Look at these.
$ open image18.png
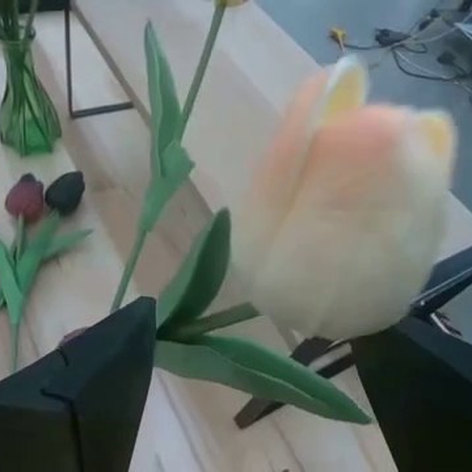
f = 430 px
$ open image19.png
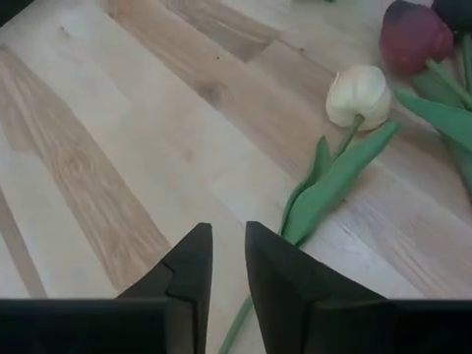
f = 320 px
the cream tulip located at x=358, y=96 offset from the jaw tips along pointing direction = 9.6 cm.
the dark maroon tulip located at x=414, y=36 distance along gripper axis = 11.0 cm.
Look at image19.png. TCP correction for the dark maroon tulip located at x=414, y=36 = 11.9 cm to the right, 6.9 cm up.
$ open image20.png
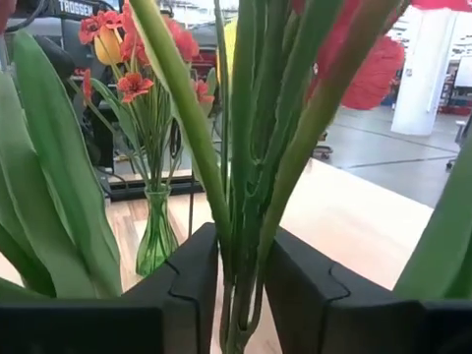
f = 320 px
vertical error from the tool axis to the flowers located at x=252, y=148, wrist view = 3.4 cm up.
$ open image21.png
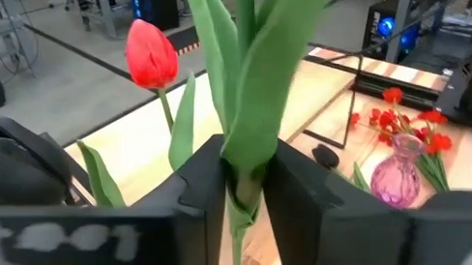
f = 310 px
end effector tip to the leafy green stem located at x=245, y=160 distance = 1.9 cm.
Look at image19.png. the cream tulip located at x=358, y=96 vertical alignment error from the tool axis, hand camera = 3.6 cm up.
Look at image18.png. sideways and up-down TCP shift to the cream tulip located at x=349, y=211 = 1.2 cm to the right, 3.5 cm up.
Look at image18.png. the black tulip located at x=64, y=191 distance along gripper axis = 30.7 cm.
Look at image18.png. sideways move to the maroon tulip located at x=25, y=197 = 18.7 cm to the left.
